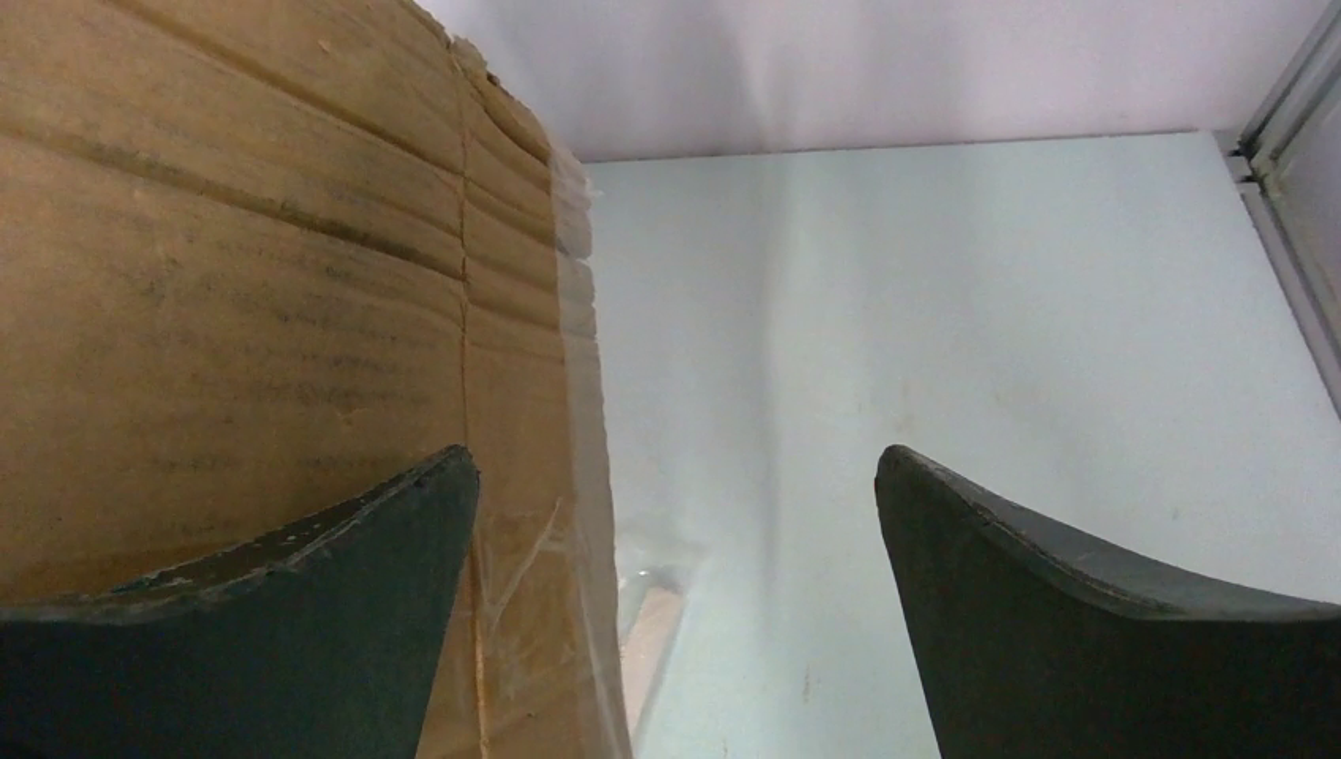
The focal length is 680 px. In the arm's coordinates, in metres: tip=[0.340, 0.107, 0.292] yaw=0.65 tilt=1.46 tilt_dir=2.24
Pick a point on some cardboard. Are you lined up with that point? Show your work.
Cardboard: at (294, 233)
Going straight down, the gripper lands at: (767, 681)
Gap right in the picture ≈ -0.064 m
Gap up in the picture ≈ 0.028 m
Picture right, in the arm's axes = (cos(yaw), sin(yaw)) = (cos(0.65), sin(0.65)) = (0.796, 0.605)
Picture up, in the arm's axes = (-sin(yaw), cos(yaw)) = (-0.605, 0.796)
Move = gap right × picture right + gap up × picture up = -0.064 × (0.796, 0.605) + 0.028 × (-0.605, 0.796) = (-0.068, -0.016) m
Goal = tip + move = (0.340, 0.107) + (-0.068, -0.016) = (0.272, 0.091) m
Distance to move = √((-0.068)² + (-0.016)²) = 0.070 m
Lined up (within 0.02 m)? 0.070 ≥ 0.02, so no
